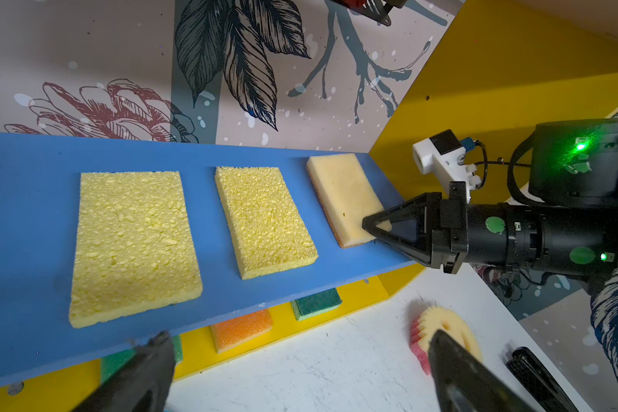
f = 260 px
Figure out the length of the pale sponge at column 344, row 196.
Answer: Maybe 11.5 centimeters.
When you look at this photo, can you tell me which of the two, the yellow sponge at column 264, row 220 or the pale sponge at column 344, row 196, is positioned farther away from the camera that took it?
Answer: The pale sponge is deeper.
